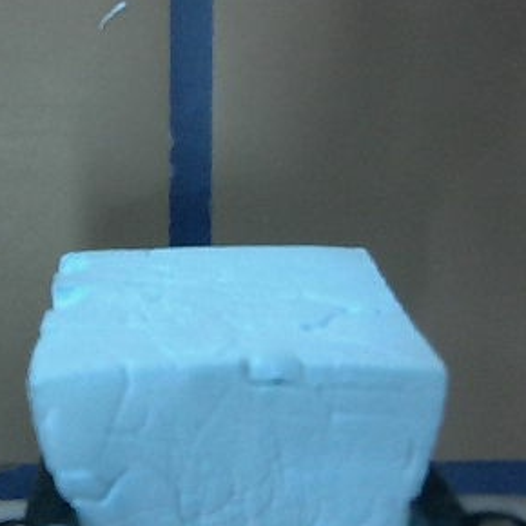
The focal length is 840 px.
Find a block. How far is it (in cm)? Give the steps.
Pixel: (236, 403)
Endpoints: (33, 416), (441, 416)
Apparent size = 441 − 33 = 408 px
True size ≈ 6.1 cm
Distance = focal length × true size / apparent size = 840 × 6.1 / 408 = 12.6 cm
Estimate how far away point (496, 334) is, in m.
0.22
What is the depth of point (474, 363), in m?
0.23
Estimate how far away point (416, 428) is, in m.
0.12
